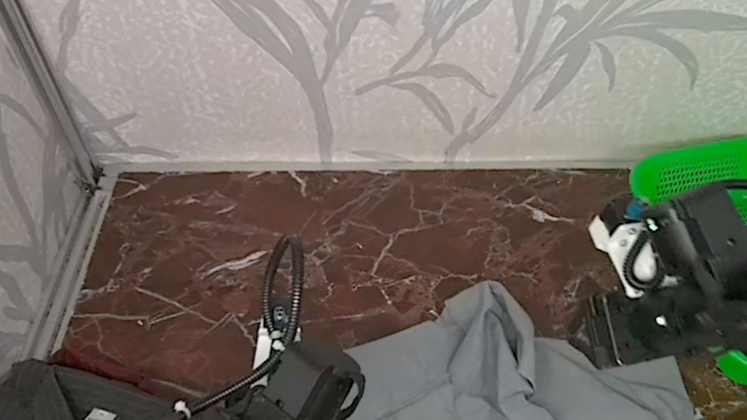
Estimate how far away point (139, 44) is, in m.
1.104
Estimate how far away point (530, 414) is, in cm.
88.8
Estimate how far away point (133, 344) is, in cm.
104.3
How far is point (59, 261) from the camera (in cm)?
119.3
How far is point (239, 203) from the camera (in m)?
1.209
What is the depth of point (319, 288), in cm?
110.4
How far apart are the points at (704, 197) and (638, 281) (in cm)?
11.7
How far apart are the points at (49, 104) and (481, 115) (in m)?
0.656
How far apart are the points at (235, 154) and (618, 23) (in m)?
0.646
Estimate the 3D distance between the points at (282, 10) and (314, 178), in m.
0.283
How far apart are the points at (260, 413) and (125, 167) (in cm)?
79.0
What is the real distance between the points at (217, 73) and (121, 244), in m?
0.296
